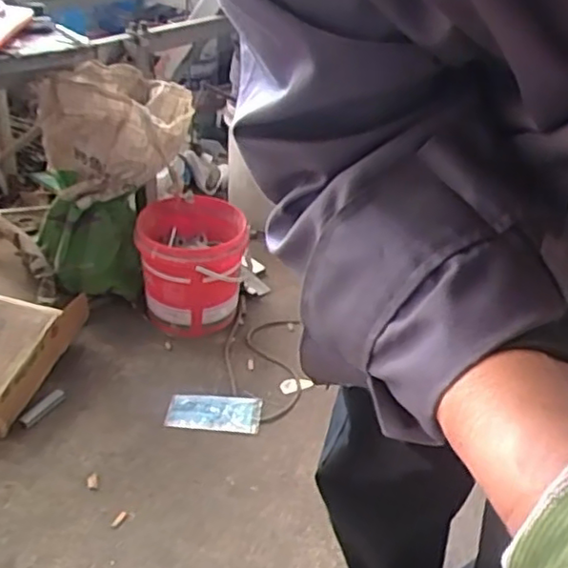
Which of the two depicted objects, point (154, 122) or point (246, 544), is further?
point (154, 122)

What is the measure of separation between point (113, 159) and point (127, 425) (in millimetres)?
628

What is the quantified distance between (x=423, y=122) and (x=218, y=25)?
1981 millimetres

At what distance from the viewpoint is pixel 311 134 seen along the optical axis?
0.325 meters

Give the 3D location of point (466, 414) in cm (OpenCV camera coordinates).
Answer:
(6.8, 4.9, 24.7)

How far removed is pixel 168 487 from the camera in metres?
1.294

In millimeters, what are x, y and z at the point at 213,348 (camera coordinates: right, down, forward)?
(-176, 162, 1660)

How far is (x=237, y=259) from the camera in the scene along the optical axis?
1691mm

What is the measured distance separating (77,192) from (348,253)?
62.60 inches

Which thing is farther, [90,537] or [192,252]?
[192,252]

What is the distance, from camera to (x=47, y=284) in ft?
5.735

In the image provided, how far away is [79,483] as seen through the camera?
1.281 meters

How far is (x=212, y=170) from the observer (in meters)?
2.395

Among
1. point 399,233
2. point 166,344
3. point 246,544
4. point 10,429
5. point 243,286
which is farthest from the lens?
point 243,286

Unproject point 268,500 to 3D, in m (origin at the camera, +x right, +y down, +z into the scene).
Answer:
(-0.031, 0.424, 1.286)

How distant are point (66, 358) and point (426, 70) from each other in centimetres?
140.0

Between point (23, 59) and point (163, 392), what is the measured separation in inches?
31.14

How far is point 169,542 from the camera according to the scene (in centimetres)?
119.6

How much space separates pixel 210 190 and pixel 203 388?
95.2cm

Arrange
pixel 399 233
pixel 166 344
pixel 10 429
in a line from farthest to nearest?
pixel 166 344 > pixel 10 429 > pixel 399 233

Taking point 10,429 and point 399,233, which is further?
point 10,429

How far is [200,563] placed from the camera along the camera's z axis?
45.85 inches

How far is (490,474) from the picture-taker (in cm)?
23.1
